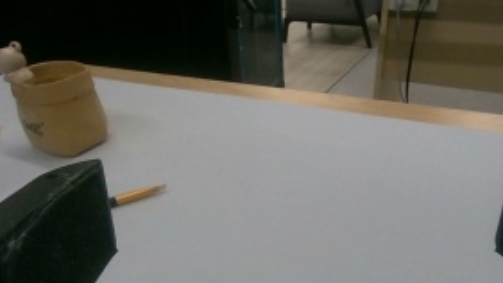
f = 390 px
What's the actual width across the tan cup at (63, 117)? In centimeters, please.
7.3 cm
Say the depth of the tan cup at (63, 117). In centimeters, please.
37.1 cm
